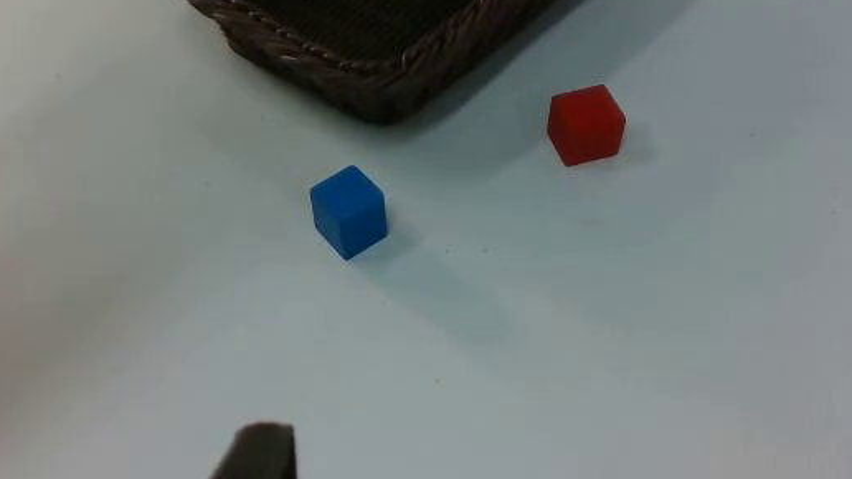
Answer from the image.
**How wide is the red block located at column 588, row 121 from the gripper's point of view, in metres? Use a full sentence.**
The physical width of the red block located at column 588, row 121 comes out to 0.040 metres.

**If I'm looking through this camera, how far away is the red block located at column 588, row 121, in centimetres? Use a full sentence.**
The range from the camera to the red block located at column 588, row 121 is 51.7 centimetres.

